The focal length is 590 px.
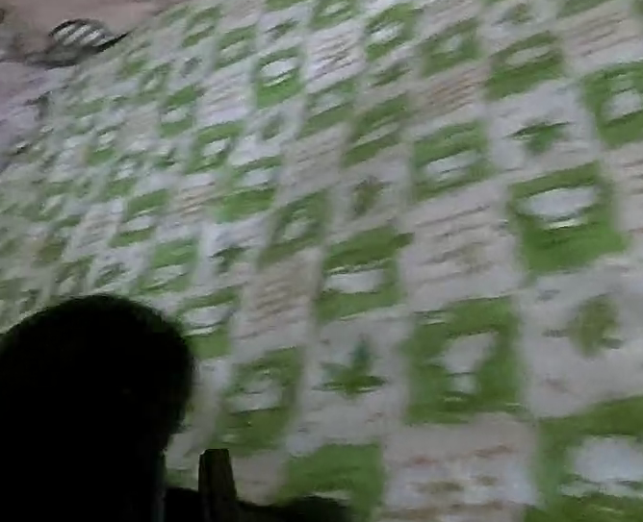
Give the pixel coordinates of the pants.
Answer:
(78, 411)

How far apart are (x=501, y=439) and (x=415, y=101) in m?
0.188

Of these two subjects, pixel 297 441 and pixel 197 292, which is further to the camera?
pixel 197 292

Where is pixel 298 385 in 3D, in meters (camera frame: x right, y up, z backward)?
(-0.007, -0.044, -0.207)

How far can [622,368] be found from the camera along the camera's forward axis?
145 mm

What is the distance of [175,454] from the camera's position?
21.6cm

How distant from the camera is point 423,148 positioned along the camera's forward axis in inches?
10.23

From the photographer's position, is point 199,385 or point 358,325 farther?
point 199,385

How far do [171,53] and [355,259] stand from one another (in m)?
0.315

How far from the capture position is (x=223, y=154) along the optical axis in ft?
1.191

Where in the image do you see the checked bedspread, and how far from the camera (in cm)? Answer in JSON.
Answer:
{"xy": [617, 258], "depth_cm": 16.9}

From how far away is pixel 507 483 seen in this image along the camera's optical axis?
0.459 feet

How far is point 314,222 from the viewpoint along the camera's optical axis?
0.272m

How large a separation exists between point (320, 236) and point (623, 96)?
146 mm

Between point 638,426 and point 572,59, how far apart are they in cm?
17.1

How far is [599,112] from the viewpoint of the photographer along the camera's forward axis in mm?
211

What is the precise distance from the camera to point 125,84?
0.483m

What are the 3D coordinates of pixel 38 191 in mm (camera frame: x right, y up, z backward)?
(-241, 64, -467)
